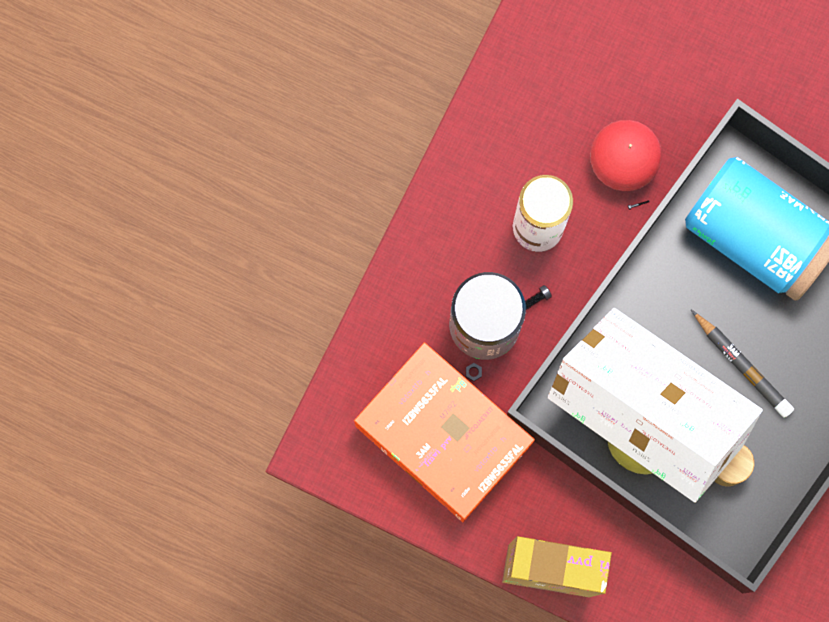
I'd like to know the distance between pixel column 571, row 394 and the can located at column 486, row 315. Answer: I get 0.4 feet.
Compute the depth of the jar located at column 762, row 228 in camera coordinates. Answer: Somewhere near 6.6 feet.
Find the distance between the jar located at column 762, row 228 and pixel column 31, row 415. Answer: That's roughly 4.0 feet.
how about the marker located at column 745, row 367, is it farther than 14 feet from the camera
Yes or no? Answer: No
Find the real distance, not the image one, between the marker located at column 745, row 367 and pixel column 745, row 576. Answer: Around 0.7 feet.
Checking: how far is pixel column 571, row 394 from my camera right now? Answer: Roughly 6.4 feet.
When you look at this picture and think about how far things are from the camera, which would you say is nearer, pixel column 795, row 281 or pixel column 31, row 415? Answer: The nearer one is pixel column 795, row 281.
